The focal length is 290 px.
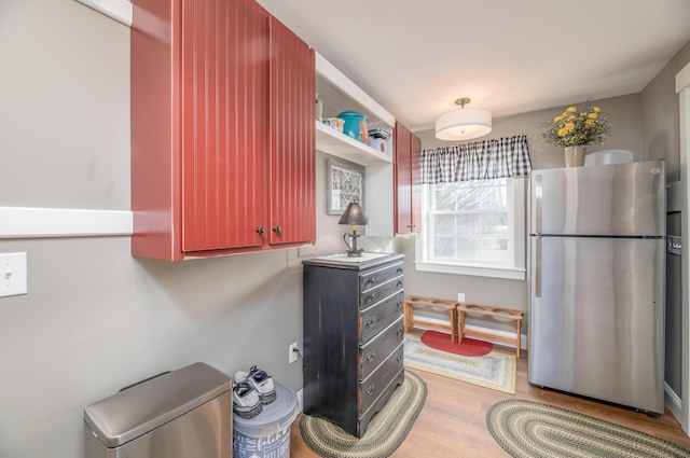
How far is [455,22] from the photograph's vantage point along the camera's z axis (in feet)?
5.50

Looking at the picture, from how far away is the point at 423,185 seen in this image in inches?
144

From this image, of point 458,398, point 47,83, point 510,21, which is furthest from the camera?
point 458,398

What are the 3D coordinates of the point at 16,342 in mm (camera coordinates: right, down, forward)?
(-1030, 355, 901)

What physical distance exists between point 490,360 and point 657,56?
278 centimetres

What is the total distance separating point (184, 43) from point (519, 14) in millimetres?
1747

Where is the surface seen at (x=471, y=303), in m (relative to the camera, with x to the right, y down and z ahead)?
(1.48, 0.87, 3.36)

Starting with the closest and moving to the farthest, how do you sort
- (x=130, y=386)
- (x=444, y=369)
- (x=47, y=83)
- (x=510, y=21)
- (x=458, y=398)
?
(x=47, y=83) → (x=130, y=386) → (x=510, y=21) → (x=458, y=398) → (x=444, y=369)

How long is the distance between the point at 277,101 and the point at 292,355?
64.3 inches

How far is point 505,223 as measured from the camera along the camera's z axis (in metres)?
3.26

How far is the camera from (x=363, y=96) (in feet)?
7.02

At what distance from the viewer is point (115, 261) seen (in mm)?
1120

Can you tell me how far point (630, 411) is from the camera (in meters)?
2.10

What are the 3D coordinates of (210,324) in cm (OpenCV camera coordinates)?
(-69, 49, 147)

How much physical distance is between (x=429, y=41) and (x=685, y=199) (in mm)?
1991

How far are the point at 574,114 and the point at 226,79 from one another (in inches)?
117

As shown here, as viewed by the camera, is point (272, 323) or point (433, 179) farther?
point (433, 179)

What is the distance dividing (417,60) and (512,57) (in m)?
0.66

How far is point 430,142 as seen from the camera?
360cm

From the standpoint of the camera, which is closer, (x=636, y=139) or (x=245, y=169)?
(x=245, y=169)

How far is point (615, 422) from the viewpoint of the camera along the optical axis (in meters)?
1.98

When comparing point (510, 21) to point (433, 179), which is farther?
point (433, 179)

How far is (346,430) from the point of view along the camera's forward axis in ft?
6.11
